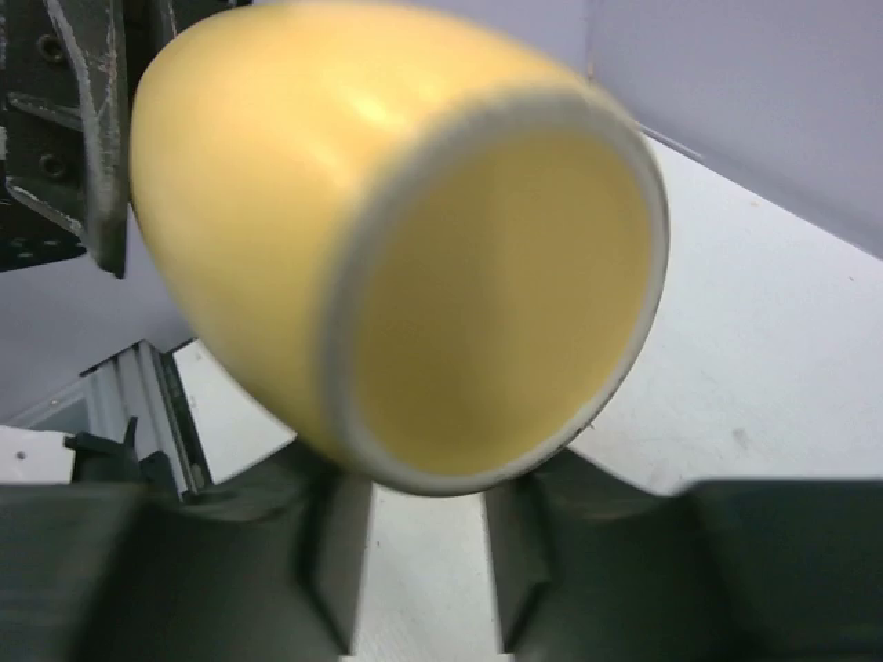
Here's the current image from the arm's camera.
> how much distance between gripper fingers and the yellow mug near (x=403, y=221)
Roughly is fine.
approx. 9 centimetres
